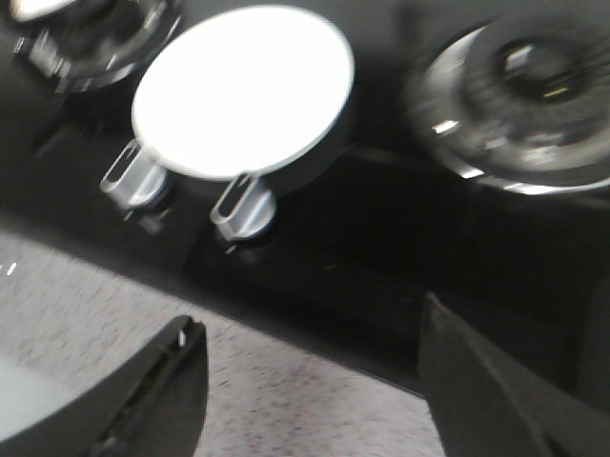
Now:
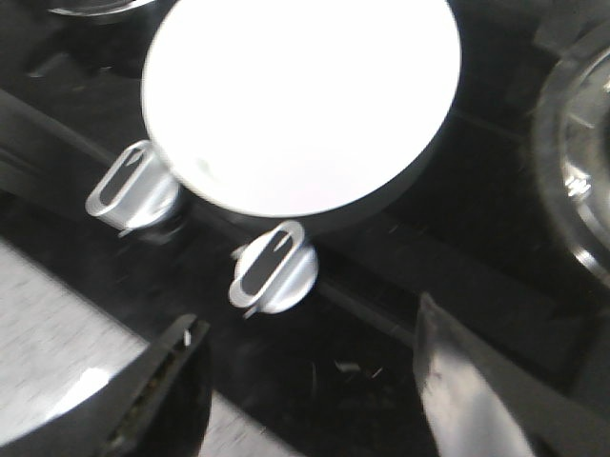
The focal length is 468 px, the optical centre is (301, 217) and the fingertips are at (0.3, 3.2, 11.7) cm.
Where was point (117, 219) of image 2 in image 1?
[122, 196]
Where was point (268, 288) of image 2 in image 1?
[238, 213]
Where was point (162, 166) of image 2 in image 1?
[151, 160]
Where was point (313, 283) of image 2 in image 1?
[273, 215]
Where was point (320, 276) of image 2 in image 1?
[279, 215]
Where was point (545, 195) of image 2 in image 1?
[420, 135]
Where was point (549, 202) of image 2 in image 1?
[423, 138]
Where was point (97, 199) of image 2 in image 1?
[106, 179]
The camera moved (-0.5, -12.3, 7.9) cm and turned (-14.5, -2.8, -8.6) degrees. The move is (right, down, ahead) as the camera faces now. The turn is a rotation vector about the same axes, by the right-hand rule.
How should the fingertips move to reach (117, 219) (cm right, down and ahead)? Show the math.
In image 1: (122, 196)
Lens distortion: small
With the camera's turn undone = (122, 196) rotated by (14.5, 2.8, 8.6) degrees = (154, 49)
Shift in y = 49 - 219 = -170 px
Pixels from centre = 49 - 217 = -168 px
Depth = (focal length · move down - pixels from centre · move ahead) / shift = (468 · (-12.3) - (-168) · 7.9) / (-170) = (-5756.4 - (-1327.2)) / (-170) = -4429.2 / (-170) = 26.1 cm
Right of the camera = (x - centre x) · depth / focal length = (117 - 301) · 26.1 / 468 = -10.3 cm
Down from the camera = (y - centre y) · depth / focal length = (219 - 217) · 26.1 / 468 = 0.1 cm
Offset = (right, down, depth) - fingertips = (-10.3, 0.1, 26.1) - (0.3, 3.2, 11.7) = (-10.6, -3.1, 14.4) cm
If I closed now, would that point be between the fingertips? no
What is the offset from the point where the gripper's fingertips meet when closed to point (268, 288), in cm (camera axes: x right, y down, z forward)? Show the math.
In image 1: (238, 213)
Lens distortion: small
With the camera's turn undone = (238, 213) rotated by (14.5, 2.8, 8.6) degrees = (270, 84)
Shift in y = 84 - 288 = -204 px
Pixels from centre = 84 - 217 = -133 px
Depth = (focal length · move down - pixels from centre · move ahead) / shift = (468 · (-12.3) - (-133) · 7.9) / (-204) = (-5756.4 - (-1050.7)) / (-204) = -4705.7 / (-204) = 23.1 cm
Right of the camera = (x - centre x) · depth / focal length = (268 - 301) · 23.1 / 468 = -1.6 cm
Down from the camera = (y - centre y) · depth / focal length = (288 - 217) · 23.1 / 468 = 3.5 cm
Offset = (right, down, depth) - fingertips = (-1.6, 3.5, 23.1) - (0.3, 3.2, 11.7) = (-1.9, 0.3, 11.4) cm
If I closed now, would that point be between the fingertips? no
